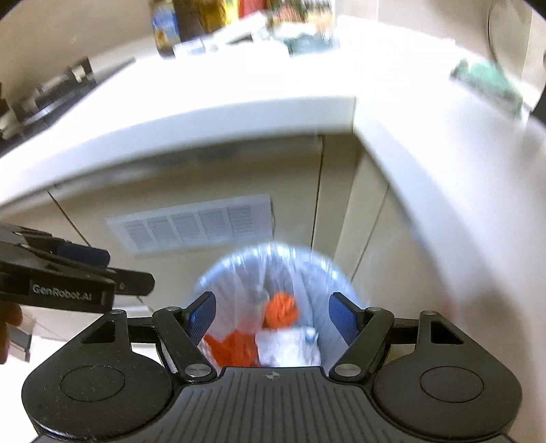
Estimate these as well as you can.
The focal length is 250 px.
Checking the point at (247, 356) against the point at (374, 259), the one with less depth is the point at (374, 259).
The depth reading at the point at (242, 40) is 37 centimeters.
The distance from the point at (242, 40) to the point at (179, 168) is 31 centimeters.
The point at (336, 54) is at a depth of 27 centimeters.
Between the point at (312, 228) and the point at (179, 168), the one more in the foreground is the point at (179, 168).
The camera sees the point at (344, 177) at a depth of 29 centimeters.
